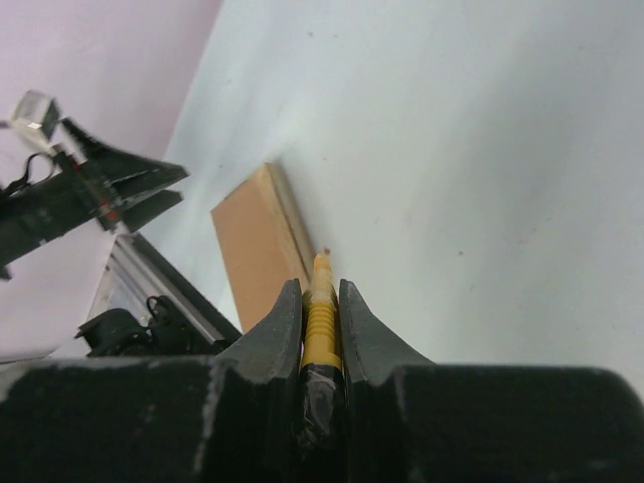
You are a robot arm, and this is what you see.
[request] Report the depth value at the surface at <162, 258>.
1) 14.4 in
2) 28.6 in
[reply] 2)
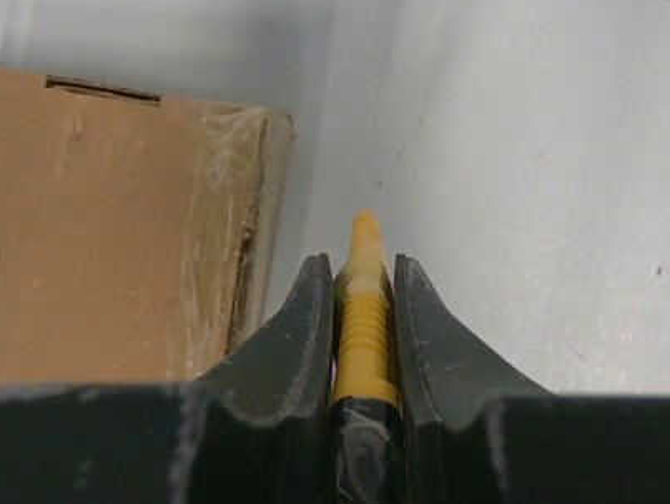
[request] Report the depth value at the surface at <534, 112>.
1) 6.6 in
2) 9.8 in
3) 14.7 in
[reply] 2)
